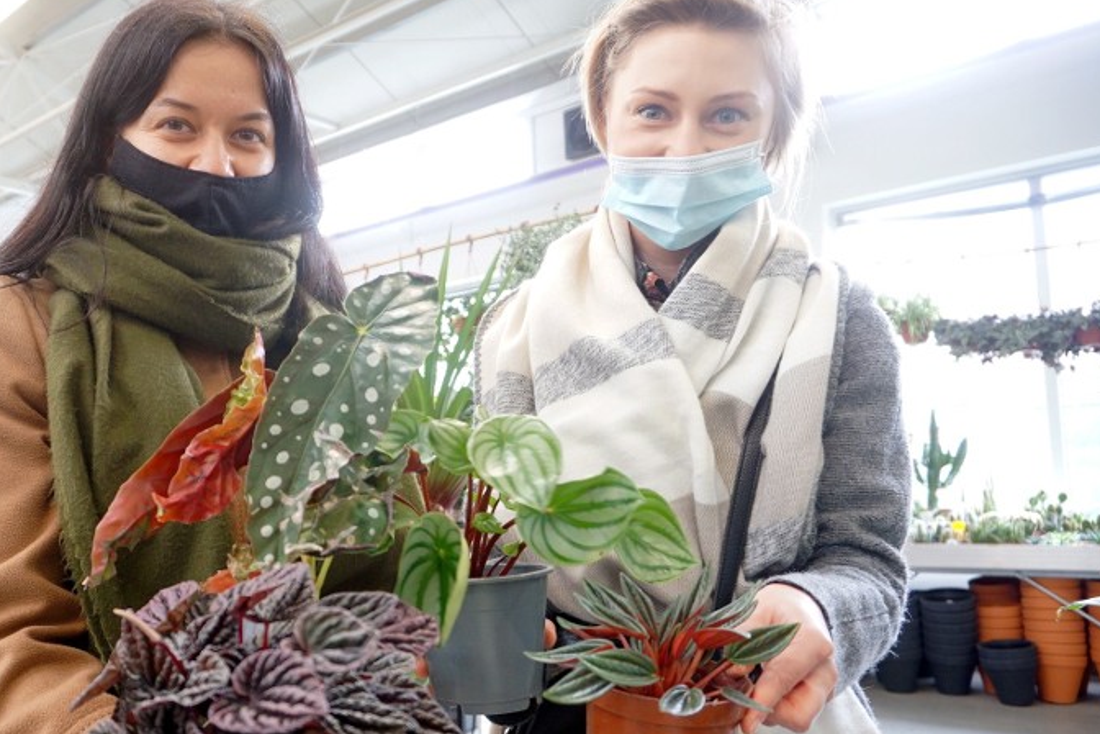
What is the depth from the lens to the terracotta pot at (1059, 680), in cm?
453.5
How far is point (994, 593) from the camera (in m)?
4.852
